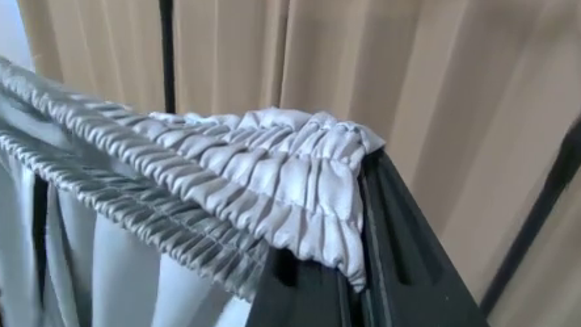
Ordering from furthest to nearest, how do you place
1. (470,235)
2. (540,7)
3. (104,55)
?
(104,55) → (470,235) → (540,7)

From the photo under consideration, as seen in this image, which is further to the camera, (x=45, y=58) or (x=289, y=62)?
(x=45, y=58)

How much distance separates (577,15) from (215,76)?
0.749 metres

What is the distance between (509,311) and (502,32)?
0.613 meters

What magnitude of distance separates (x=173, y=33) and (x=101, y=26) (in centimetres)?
21.7

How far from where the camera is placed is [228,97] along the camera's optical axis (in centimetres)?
108.3

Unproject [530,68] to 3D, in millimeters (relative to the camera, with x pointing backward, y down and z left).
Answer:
(-701, -160, -404)

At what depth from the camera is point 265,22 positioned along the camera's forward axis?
0.952 m

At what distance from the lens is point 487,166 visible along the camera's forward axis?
0.816 metres

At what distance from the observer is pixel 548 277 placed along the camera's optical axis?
2.798ft

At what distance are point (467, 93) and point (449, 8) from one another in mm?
156

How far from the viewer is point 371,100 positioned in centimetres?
87.2

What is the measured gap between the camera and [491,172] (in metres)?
0.816

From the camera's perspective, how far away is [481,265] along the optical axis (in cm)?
91.9

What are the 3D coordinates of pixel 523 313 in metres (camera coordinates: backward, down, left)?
(-0.918, 0.333, -0.519)

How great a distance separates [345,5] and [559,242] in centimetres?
62.3

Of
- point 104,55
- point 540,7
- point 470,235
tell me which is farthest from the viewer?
point 104,55

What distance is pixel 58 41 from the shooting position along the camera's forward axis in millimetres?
1362

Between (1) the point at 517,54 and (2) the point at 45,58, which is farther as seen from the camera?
(2) the point at 45,58

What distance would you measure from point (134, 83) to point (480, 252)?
1.026 m

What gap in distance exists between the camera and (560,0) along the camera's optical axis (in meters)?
0.642

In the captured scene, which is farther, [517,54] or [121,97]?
[121,97]

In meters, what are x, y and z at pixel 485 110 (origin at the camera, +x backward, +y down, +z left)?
(-0.771, -0.097, -0.359)
